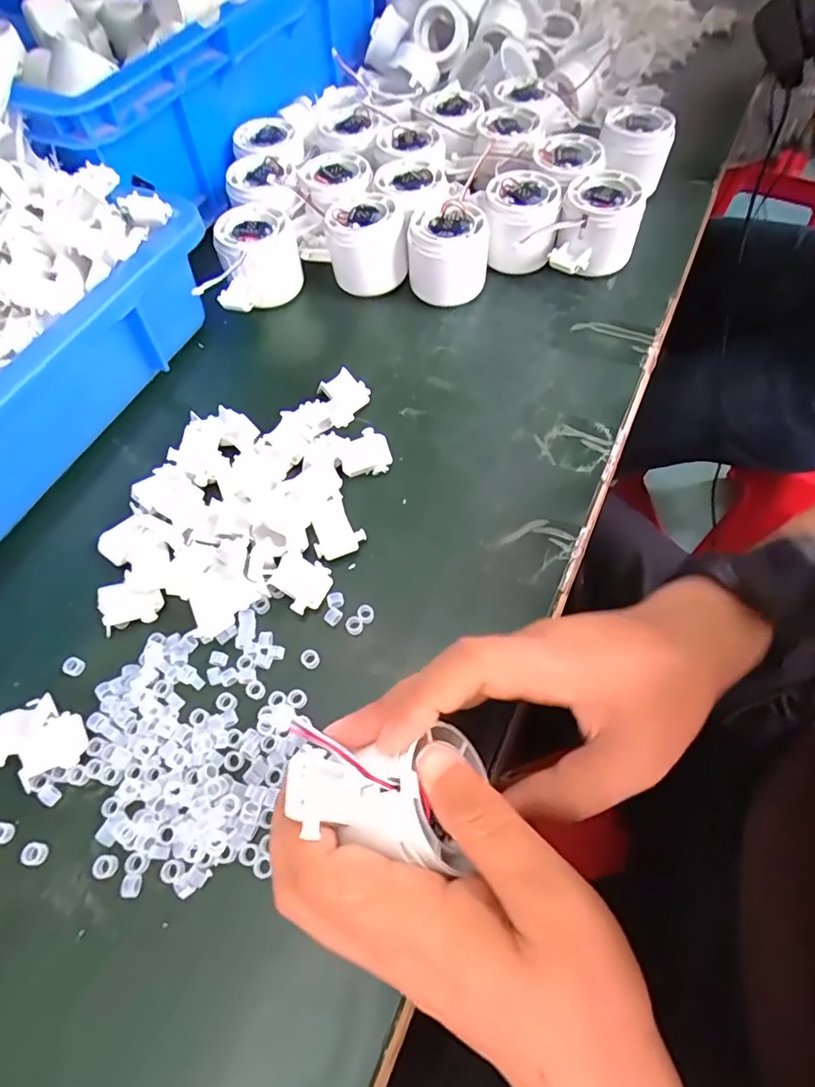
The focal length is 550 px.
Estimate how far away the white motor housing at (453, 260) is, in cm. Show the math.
Endpoints: (448, 200), (448, 308)
Actual size ≈ 8.1 cm
Size in pixels = 308 - 200 = 108 px
Distance = focal length · actual size / size in pixels = 550 · 8.1 / 108 = 41.2 cm
